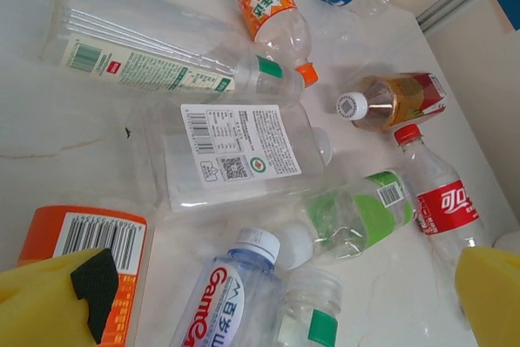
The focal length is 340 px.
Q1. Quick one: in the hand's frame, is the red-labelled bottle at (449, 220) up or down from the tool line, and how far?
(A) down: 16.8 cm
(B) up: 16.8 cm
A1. (A) down: 16.8 cm

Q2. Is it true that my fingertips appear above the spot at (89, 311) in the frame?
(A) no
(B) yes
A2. (B) yes

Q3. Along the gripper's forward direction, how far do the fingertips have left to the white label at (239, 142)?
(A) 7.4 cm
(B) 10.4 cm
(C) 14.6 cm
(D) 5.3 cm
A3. (C) 14.6 cm

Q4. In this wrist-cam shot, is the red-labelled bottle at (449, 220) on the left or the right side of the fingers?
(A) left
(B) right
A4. (B) right

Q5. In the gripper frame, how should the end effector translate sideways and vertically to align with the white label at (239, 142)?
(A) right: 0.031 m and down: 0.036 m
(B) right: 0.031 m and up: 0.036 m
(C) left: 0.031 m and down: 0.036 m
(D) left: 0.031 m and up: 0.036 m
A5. (C) left: 0.031 m and down: 0.036 m

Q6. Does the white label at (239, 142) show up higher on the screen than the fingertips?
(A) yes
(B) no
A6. (A) yes

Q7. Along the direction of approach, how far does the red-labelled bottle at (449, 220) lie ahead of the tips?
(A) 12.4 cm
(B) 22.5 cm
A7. (B) 22.5 cm

